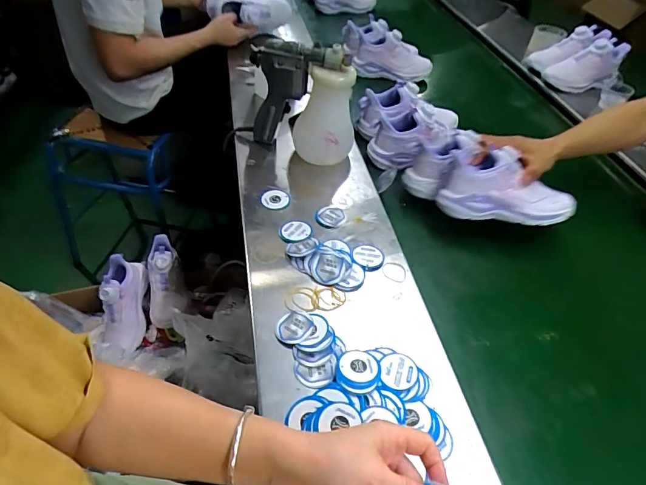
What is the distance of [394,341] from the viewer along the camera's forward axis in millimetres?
518

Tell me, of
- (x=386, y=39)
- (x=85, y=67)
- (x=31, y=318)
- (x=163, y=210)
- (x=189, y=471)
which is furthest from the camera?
(x=163, y=210)

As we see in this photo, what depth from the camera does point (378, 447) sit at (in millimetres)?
326

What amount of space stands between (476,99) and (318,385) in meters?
0.787

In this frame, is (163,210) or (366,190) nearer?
(366,190)

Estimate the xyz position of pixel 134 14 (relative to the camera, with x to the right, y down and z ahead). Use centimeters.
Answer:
(-33.8, -40.8, 74.5)

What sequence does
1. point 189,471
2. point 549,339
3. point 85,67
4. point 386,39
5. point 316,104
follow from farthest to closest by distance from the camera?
point 85,67, point 386,39, point 316,104, point 549,339, point 189,471

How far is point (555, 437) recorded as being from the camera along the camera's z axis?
483mm

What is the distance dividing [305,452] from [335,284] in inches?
10.64

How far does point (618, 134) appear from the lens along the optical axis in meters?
0.687

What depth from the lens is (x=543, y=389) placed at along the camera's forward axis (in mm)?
521

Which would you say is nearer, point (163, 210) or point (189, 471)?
point (189, 471)

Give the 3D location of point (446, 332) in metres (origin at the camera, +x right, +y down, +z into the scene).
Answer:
(0.173, 0.126, 0.581)

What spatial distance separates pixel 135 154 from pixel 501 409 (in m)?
1.006

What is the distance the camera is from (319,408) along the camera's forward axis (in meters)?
0.444

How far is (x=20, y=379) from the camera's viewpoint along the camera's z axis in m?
0.273

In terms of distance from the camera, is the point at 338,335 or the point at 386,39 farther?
the point at 386,39

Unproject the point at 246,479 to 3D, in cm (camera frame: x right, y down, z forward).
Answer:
(-6.2, 19.0, 33.5)

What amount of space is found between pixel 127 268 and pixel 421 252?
651 mm

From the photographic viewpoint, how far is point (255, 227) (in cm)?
63.8

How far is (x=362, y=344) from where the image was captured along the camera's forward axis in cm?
50.9

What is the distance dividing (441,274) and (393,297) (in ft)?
0.372

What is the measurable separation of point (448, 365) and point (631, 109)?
55.7 centimetres
